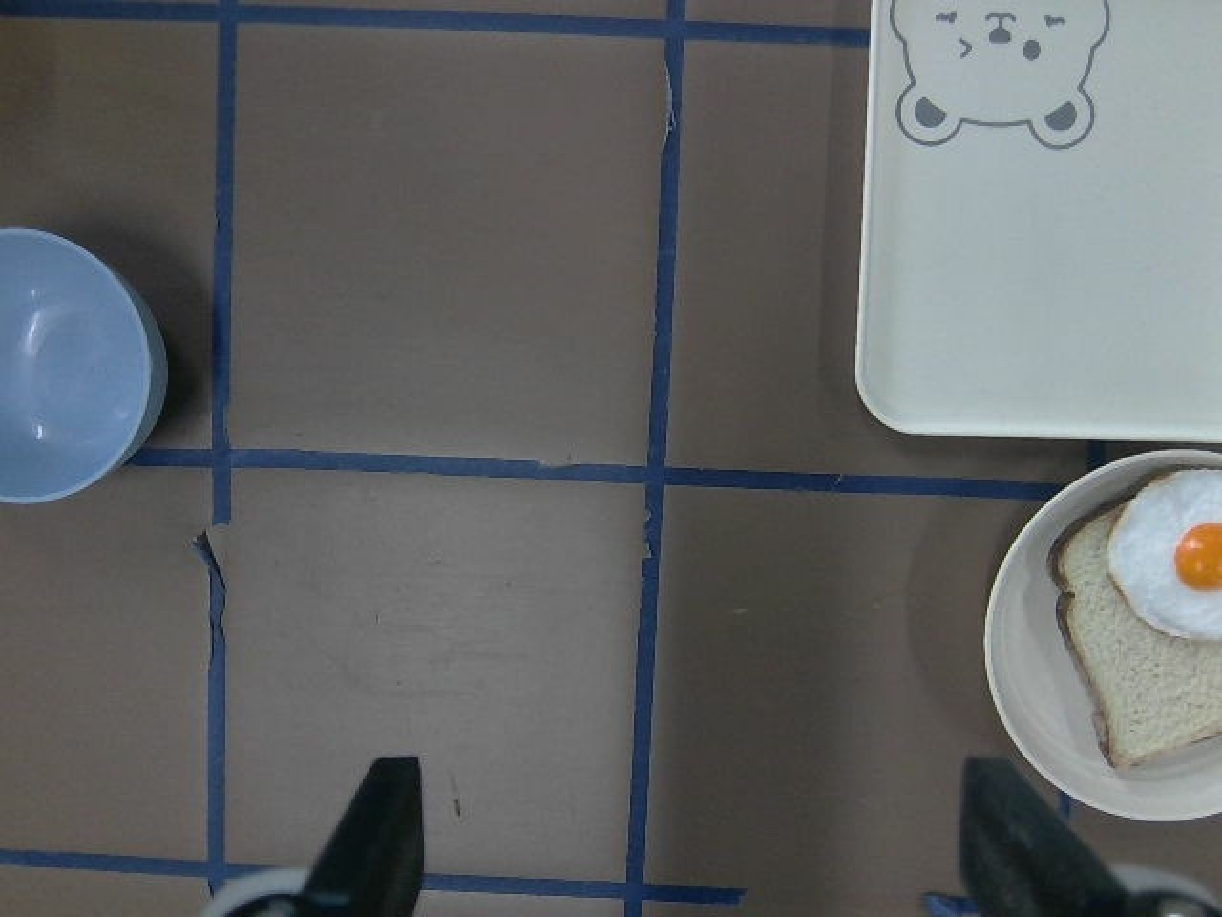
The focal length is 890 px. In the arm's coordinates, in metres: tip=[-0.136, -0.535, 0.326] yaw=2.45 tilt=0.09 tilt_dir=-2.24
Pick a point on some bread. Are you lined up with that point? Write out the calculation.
Bread: pixel (1152, 679)
Where the gripper would land: (645, 550)
Offset right in the image ≈ 0.269 m
Offset up in the image ≈ -0.074 m
Image right, in the arm's axes = (cos(yaw), sin(yaw)) = (cos(2.45), sin(2.45)) = (-0.770, 0.638)
Image up, in the arm's axes = (-sin(yaw), cos(yaw)) = (-0.638, -0.770)
Move = offset right * image right + offset up * image up = 0.269 * (-0.770, 0.638) + (-0.074) * (-0.638, -0.770) = (-0.160, 0.229) m
Goal = tip + move = (-0.136, -0.535) + (-0.160, 0.229) = (-0.296, -0.306) m
Distance to move = sqrt((-0.160)^2 + 0.229^2) = 0.279 m
Lined up (within 0.02 m)? 0.279 >= 0.02, so no
